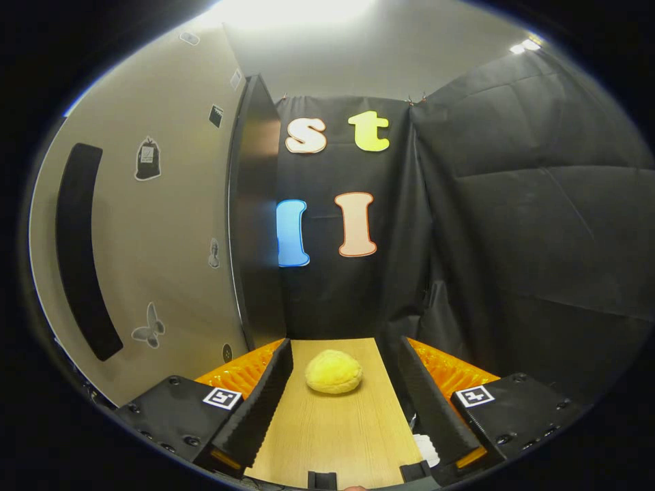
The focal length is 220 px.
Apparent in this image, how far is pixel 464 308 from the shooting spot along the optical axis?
62.1 centimetres

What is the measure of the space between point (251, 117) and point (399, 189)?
71.8 centimetres

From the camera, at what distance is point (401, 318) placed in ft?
2.90

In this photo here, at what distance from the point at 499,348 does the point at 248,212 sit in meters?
0.78

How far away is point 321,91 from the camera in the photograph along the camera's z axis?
914mm

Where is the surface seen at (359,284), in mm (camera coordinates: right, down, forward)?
(134, 190, 907)

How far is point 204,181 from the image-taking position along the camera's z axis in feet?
0.90

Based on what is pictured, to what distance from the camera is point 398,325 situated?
2.898ft

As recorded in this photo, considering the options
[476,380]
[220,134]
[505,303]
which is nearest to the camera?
[476,380]

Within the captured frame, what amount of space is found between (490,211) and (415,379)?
617 mm

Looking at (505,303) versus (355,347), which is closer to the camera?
(505,303)

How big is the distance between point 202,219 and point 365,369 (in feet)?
2.05

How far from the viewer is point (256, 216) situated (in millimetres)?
461

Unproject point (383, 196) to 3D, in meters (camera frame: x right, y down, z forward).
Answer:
(0.240, -0.244, 0.894)

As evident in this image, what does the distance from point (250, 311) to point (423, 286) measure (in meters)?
0.73

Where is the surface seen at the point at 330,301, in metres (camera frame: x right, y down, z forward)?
(0.011, 0.274, 0.907)

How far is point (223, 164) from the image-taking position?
0.32 m

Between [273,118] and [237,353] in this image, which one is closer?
[237,353]

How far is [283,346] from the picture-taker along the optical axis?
0.13 meters

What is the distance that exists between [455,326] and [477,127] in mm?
828

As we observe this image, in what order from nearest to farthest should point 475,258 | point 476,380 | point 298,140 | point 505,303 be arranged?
point 476,380, point 505,303, point 475,258, point 298,140

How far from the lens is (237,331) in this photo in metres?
0.35

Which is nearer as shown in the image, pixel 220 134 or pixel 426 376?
pixel 426 376
